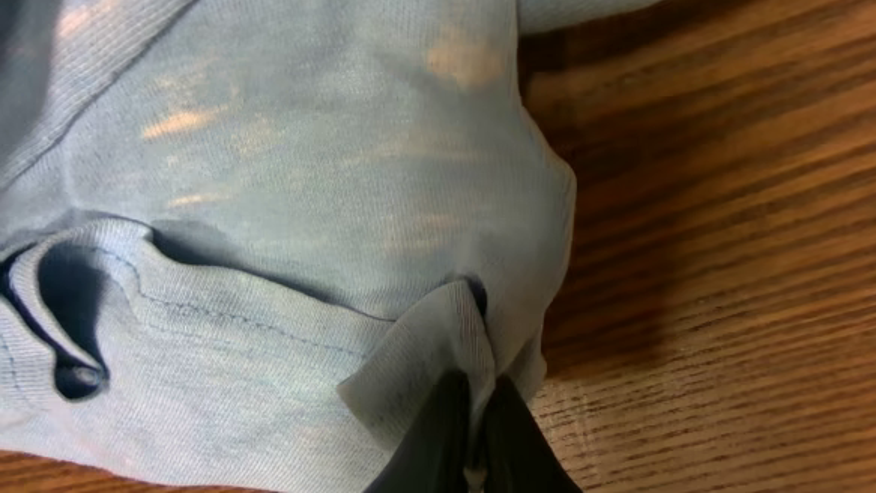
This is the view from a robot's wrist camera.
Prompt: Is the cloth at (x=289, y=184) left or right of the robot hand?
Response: Left.

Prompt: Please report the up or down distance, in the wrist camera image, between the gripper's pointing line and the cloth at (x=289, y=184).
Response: 0.039 m up in the wrist view.

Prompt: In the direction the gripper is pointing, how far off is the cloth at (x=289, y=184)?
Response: Close to 0.014 m.

